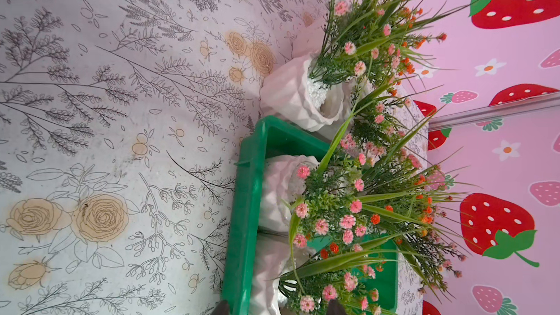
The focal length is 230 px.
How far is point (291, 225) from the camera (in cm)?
18.0
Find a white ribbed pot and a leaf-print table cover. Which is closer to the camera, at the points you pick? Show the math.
White ribbed pot: at (286, 102), depth ≈ 28.9 cm
Leaf-print table cover: at (117, 60), depth ≈ 21.4 cm
Depths: 21.4 < 28.9
Closer: leaf-print table cover
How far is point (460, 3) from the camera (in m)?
0.48
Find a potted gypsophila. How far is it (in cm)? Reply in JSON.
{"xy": [371, 42], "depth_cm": 21.4}
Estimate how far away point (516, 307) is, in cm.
61.0
